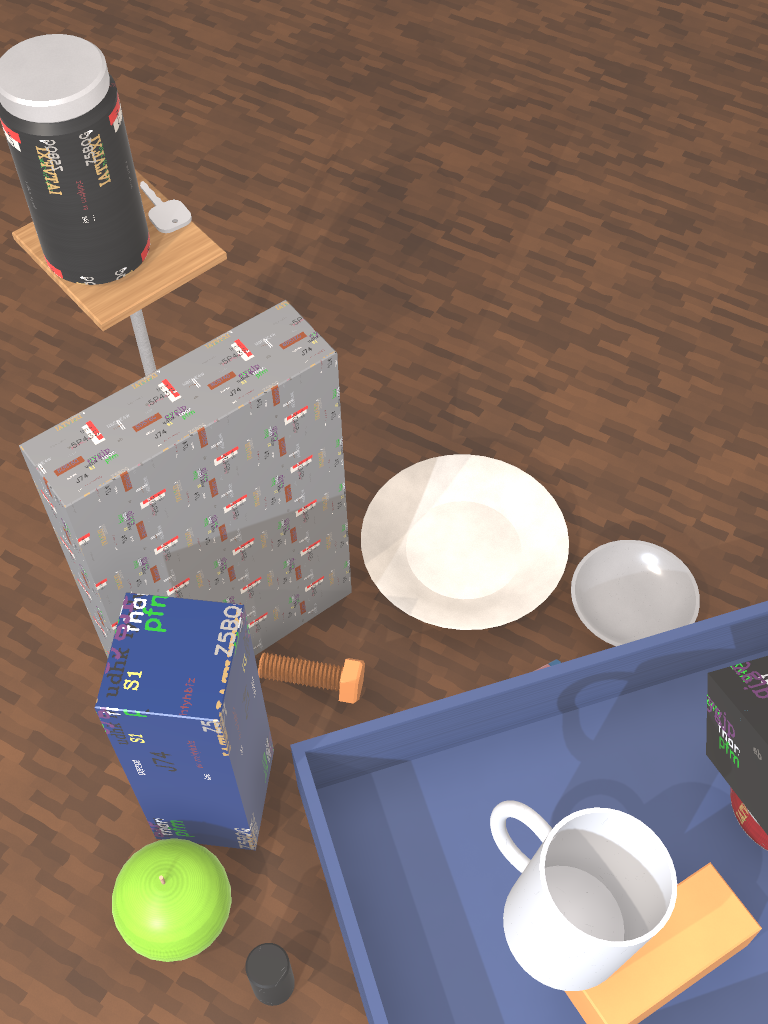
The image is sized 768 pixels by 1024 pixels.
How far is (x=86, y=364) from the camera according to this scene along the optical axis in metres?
1.135

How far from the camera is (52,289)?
1187mm

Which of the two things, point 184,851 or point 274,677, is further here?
point 274,677

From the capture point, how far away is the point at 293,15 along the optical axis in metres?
1.416

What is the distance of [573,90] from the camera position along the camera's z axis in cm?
134.0

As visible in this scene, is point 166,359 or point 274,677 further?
point 166,359

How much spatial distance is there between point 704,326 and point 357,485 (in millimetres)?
360

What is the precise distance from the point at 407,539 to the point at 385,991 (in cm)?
35.2

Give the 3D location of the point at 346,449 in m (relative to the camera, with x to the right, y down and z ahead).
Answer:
(-0.032, -0.053, 1.080)

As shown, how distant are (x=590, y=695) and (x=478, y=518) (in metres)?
0.184

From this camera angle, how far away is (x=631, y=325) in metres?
1.155

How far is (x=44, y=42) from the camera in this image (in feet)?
2.390

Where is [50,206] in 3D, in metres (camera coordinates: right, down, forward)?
(-0.201, -0.184, 0.760)

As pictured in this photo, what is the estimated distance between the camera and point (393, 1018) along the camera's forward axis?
821mm

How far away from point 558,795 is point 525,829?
0.035 meters

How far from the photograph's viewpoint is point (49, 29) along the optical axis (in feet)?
4.612

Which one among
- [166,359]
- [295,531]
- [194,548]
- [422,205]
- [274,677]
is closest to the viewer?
[194,548]
